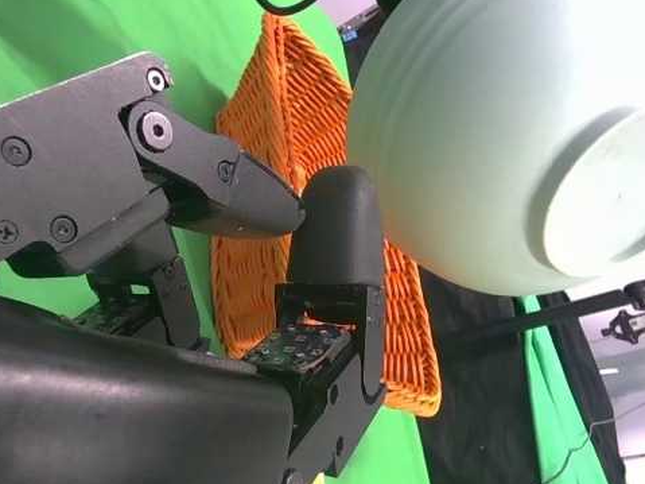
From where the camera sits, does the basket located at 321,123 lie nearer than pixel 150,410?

No

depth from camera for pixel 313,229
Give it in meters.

Approximately 0.169 meters

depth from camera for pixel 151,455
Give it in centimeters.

Approximately 7.6 centimeters

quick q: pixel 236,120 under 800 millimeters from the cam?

Yes

